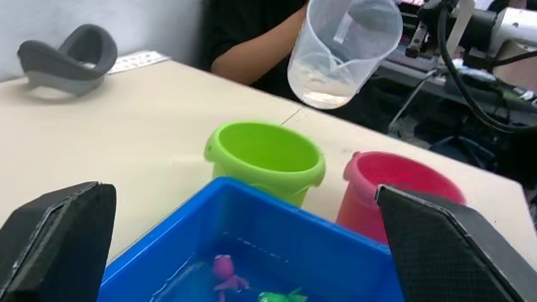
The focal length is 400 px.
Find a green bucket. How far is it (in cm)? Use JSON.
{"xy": [291, 159], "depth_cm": 43.3}
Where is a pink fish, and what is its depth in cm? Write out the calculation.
Location: (222, 267)
Edges: (228, 255), (232, 288)
Apparent size = √((232 - 228)² + (288 - 255)²) = 33 px
True size ≈ 2.8 cm
Distance from the camera = focal length × true size / apparent size = 400 × 2.8 / 33 = 33.9 cm
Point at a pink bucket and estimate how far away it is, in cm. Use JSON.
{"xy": [376, 164], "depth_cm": 38.7}
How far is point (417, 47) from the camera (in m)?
0.39
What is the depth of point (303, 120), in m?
0.74
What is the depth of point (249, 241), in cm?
34.9
